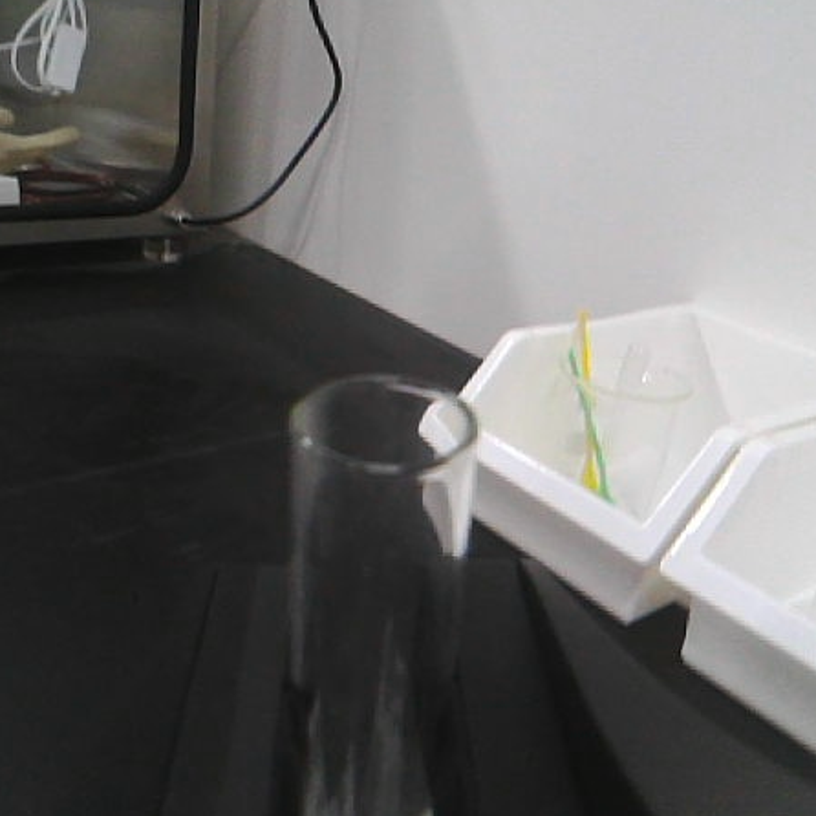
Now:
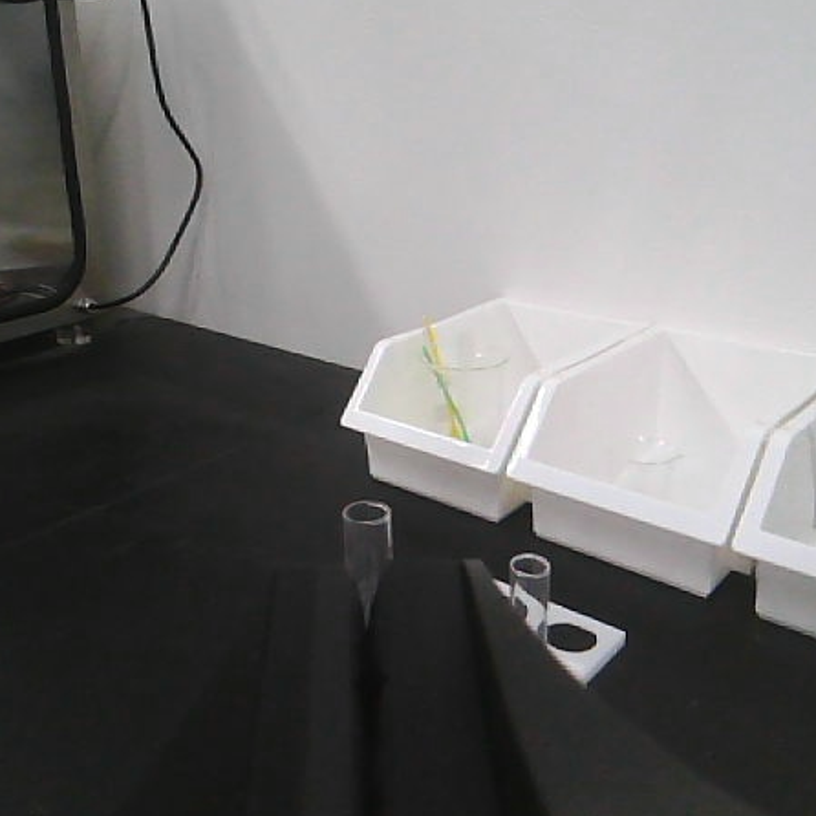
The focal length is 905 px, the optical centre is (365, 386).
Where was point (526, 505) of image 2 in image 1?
[677, 611]
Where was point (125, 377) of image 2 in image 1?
[202, 311]
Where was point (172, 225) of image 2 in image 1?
[297, 144]
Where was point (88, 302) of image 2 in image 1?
[182, 215]
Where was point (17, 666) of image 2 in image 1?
out of view
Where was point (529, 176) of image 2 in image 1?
[768, 146]
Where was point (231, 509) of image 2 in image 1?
[272, 511]
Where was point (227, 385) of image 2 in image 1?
[317, 344]
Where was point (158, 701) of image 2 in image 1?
[67, 809]
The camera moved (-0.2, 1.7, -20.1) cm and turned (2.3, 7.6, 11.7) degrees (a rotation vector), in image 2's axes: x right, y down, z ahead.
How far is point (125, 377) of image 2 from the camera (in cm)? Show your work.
In image 1: (202, 311)
Lens distortion: small
Without the rotation = (202, 311) rotated by (-2.3, -7.6, -11.7) degrees = (67, 394)
Disparity in x = 67 - 125 = -58 px
Pixels from centre = 67 - 365 = -298 px
Depth = (focal length * move right - pixels from centre * move ahead) / disparity = (905 * (-0.2) - (-298) * (-20.1)) / (-58) = (-181 - 5989.8) / (-58) = -6170.8 / (-58) = 106.4 cm
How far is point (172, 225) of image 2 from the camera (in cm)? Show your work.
In image 1: (297, 144)
Lens distortion: small
Without the rotation = (297, 144) rotated by (-2.3, -7.6, -11.7) degrees = (131, 209)
Disparity in x = 131 - 172 = -41 px
Pixels from centre = 131 - 365 = -234 px
Depth = (focal length * move right - pixels from centre * move ahead) / disparity = (905 * (-0.2) - (-234) * (-20.1)) / (-41) = (-181 - 4703.4) / (-41) = -4884.4 / (-41) = 119.1 cm
